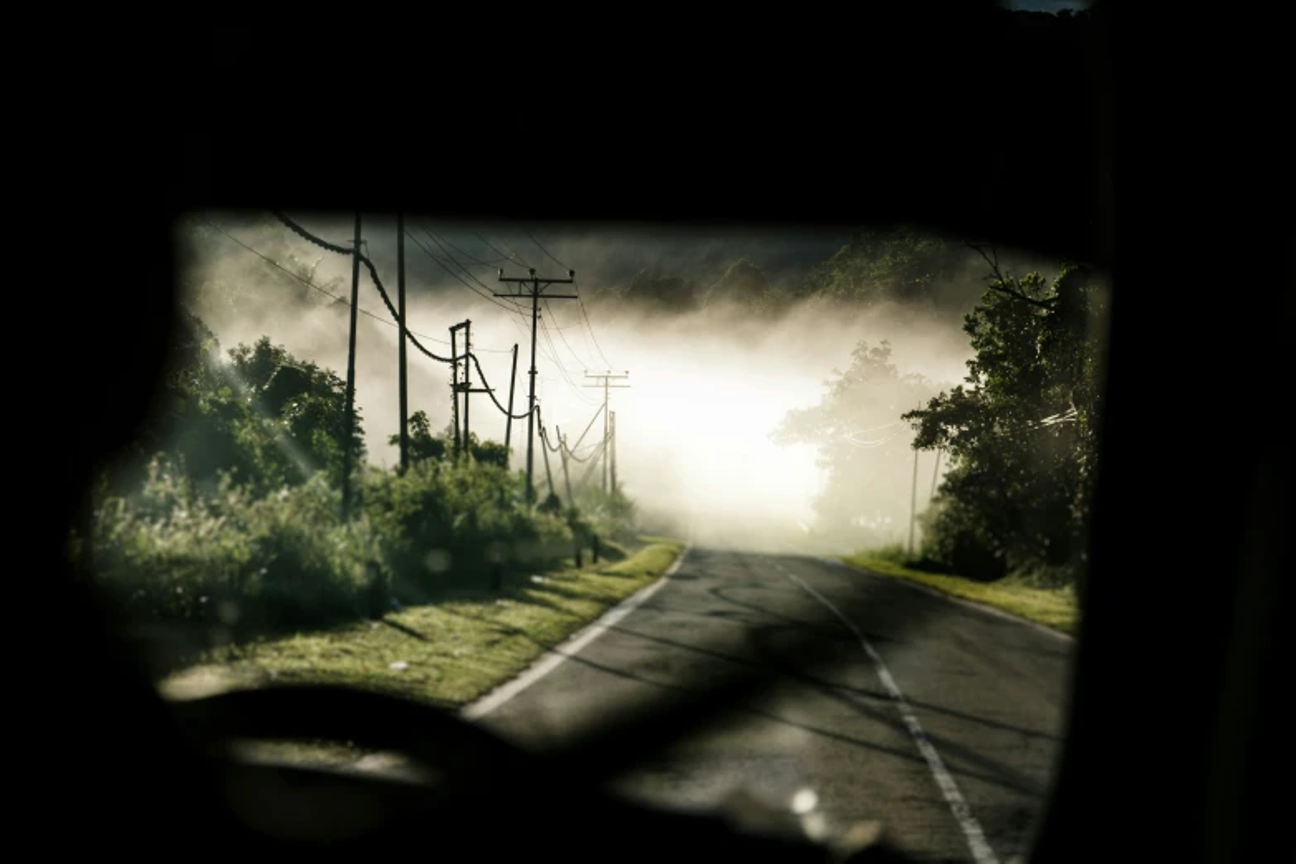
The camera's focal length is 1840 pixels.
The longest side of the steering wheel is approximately 35 cm.
